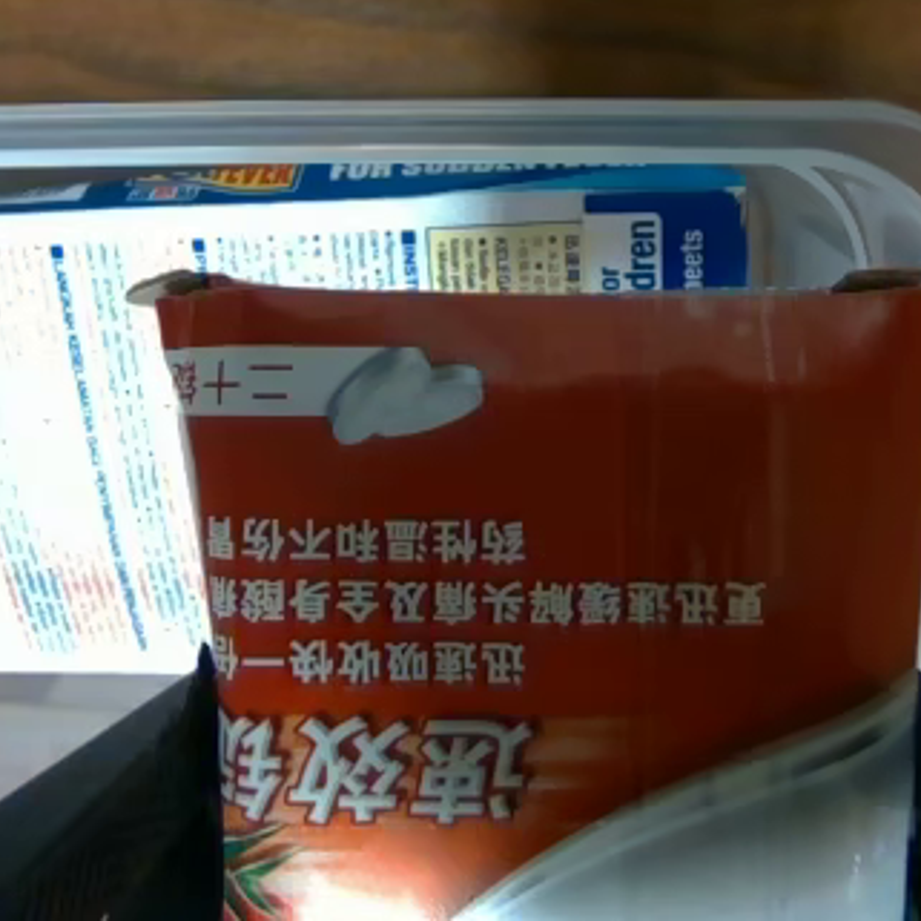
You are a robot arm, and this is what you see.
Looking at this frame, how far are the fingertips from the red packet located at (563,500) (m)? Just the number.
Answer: 0.033
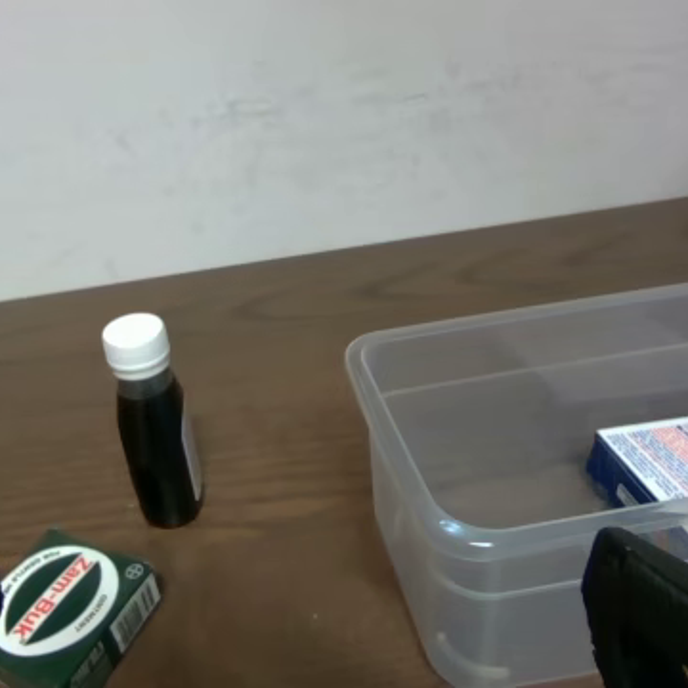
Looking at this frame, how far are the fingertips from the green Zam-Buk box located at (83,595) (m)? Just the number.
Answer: 0.217
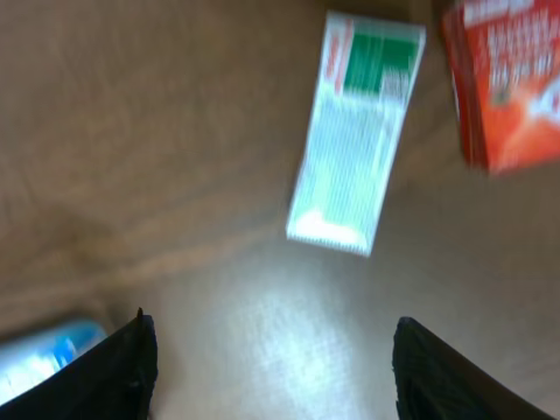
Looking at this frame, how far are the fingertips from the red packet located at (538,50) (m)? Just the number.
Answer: 0.185
